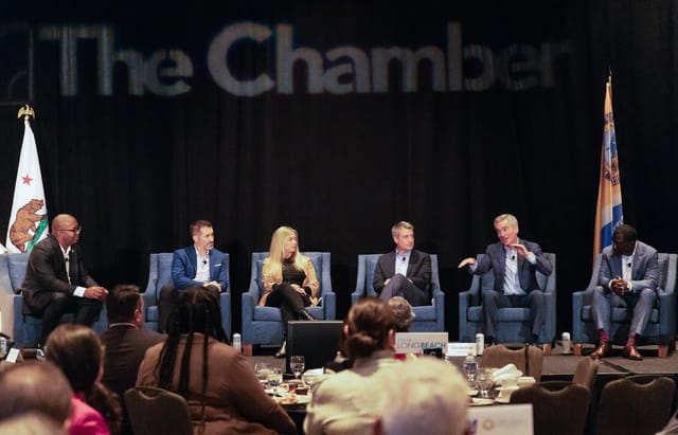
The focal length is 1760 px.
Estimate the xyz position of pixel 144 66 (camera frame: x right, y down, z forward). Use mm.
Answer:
(-1729, -1348, 15635)

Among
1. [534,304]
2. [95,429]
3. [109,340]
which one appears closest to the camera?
[95,429]

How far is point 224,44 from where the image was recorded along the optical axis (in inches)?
616

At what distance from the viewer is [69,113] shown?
15659 mm

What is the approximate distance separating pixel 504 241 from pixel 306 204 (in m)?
2.27

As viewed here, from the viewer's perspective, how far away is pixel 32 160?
15191 mm

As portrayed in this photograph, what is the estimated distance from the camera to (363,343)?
221 inches

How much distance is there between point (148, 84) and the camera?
51.4 feet

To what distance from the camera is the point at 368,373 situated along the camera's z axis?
5.56m

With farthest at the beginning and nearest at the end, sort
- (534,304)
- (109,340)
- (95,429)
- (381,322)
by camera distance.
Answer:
1. (534,304)
2. (109,340)
3. (381,322)
4. (95,429)

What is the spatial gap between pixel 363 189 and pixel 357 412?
1034 centimetres

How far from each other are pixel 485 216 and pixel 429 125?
3.13 ft

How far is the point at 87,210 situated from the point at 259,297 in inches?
80.9

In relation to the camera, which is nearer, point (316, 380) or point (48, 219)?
point (316, 380)

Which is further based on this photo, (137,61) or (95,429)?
(137,61)

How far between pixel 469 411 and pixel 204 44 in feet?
36.5

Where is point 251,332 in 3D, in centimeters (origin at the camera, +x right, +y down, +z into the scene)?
(-70, 92, 1408)

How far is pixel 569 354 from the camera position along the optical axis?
46.8 ft

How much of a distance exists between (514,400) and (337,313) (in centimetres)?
897

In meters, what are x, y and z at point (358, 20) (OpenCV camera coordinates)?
(0.17, -1.76, 15.67)

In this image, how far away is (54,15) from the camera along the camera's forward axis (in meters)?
15.6

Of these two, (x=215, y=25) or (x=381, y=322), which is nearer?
(x=381, y=322)

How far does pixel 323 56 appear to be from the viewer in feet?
51.4
